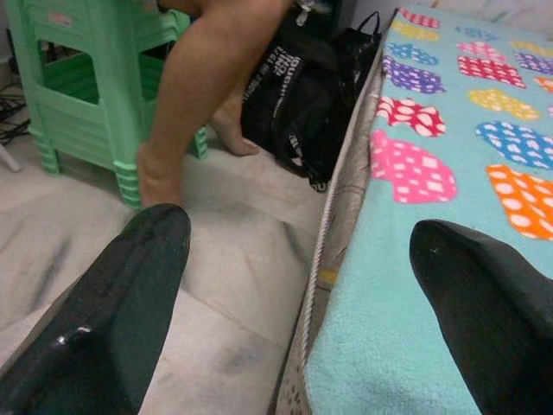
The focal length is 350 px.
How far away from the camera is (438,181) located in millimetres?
412

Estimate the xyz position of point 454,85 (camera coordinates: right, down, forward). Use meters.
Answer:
(0.339, -0.236, 0.685)

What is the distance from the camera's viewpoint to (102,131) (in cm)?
78.1

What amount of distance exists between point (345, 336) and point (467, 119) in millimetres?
472

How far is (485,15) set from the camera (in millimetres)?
1219

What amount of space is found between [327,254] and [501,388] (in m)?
0.286

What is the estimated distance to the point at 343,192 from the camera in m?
0.429

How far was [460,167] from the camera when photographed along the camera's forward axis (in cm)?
44.4

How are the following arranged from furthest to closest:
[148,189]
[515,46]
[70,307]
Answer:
[515,46]
[148,189]
[70,307]

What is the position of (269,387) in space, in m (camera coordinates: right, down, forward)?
(-0.020, 0.323, 0.627)

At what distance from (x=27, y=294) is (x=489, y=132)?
2.911ft

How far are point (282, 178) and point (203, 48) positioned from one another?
1.789 feet

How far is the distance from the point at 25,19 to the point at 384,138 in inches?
29.59

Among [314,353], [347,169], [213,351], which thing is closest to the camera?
[314,353]

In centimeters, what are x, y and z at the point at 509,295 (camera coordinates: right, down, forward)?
(4.1, 1.6, 6.3)

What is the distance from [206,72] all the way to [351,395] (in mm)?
526

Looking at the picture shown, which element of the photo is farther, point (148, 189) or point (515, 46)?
point (515, 46)

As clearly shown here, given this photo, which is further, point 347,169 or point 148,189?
point 148,189

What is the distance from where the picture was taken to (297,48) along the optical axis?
1044mm

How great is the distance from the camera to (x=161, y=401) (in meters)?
0.589

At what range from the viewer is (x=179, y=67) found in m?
0.591

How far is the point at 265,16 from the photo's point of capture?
0.550m

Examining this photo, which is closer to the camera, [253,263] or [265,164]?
[253,263]
